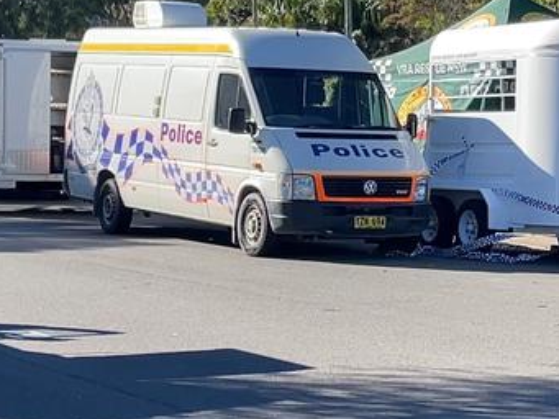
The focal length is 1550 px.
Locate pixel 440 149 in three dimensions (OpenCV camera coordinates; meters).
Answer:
(2.10, -0.78, 20.24)

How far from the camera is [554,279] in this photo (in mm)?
16971

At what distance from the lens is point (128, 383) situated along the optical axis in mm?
10165

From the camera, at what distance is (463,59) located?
65.9ft

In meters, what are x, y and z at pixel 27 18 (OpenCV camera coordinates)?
(-8.78, -6.64, 53.86)

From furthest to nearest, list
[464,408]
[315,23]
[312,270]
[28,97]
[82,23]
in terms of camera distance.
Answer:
1. [82,23]
2. [315,23]
3. [28,97]
4. [312,270]
5. [464,408]

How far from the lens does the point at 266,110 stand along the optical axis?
1818cm

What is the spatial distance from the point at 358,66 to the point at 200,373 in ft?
29.4

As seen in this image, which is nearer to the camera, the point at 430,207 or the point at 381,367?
the point at 381,367

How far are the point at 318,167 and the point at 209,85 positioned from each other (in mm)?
2250

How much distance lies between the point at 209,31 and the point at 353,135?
2.51m

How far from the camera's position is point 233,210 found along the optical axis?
61.4 ft

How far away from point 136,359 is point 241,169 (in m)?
7.52

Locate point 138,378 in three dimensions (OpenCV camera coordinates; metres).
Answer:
(-0.94, 1.13, 10.34)

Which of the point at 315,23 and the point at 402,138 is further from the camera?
the point at 315,23

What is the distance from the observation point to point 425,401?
9.61 metres

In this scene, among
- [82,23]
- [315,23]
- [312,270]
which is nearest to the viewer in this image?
[312,270]

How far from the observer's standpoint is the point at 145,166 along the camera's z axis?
20.6 meters

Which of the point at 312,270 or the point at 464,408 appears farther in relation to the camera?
the point at 312,270

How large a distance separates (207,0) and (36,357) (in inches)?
1691

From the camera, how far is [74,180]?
22.5 metres

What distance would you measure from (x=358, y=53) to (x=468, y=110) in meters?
1.81

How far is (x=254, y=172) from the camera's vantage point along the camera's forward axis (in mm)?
18153
